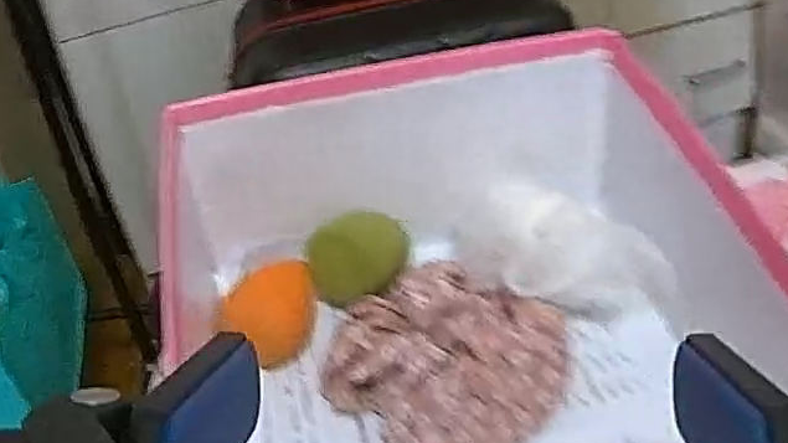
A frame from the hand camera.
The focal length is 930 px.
Is the gripper opening of 3cm too narrow to fit around the sponge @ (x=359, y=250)? -> Yes
left or right: which way should the orange ball move to be centred horizontally in the shot? -> Right
With respect to the orange ball @ (x=269, y=307), what is the relative position of the sponge @ (x=359, y=250) along the camera's left/right, up/down and forward/back axes? Use centimeters. -> 3.7cm to the right, 2.2cm up, 2.4cm forward
